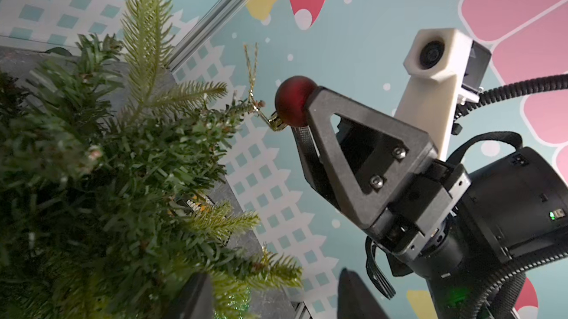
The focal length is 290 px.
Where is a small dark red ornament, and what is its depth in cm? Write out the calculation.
Position in the image: (293, 98)
Edge pixels: (287, 124), (300, 76)
Size in the image = √((300 - 287)² + (124 - 76)²) = 50 px
Actual size ≈ 2.7 cm
Depth = focal length × actual size / size in the image = 290 × 2.7 / 50 = 15.7 cm
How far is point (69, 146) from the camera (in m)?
0.082
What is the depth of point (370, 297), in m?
0.077
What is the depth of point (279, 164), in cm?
75.8
